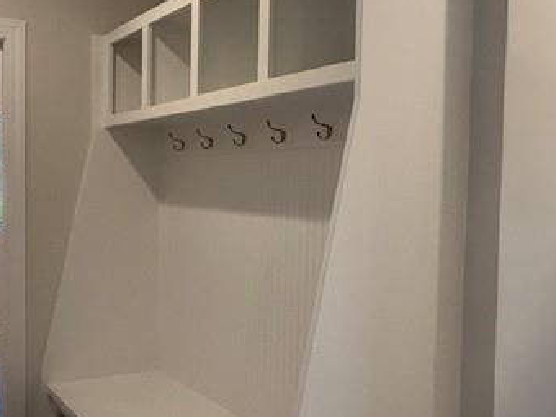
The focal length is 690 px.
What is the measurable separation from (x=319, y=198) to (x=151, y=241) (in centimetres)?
115

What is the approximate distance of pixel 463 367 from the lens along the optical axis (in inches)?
72.6

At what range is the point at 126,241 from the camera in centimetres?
304

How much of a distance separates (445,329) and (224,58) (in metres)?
1.18

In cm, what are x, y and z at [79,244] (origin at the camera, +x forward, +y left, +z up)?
(291, 87, -16)

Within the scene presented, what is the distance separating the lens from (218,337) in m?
2.72

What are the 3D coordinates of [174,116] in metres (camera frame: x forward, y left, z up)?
(2.50, 0.38, 0.34)

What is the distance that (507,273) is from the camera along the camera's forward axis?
5.66ft

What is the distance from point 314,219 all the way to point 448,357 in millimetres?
631

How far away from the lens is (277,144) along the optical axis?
2.40 meters

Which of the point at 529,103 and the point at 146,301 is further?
the point at 146,301

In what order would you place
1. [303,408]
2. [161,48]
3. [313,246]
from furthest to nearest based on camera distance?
[161,48]
[313,246]
[303,408]

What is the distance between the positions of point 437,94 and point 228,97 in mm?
658

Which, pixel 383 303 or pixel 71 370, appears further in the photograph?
pixel 71 370

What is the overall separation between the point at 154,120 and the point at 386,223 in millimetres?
1262

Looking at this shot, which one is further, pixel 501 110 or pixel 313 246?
pixel 313 246

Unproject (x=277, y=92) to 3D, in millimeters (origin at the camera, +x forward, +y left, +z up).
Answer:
(1904, 6, 317)

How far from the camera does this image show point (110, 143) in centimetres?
299

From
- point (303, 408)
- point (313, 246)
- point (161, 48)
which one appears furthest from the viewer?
point (161, 48)

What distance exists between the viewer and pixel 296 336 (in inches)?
91.3

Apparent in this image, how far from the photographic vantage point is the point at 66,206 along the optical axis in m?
3.03

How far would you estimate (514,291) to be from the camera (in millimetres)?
1735

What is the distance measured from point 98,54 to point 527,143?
1989 mm
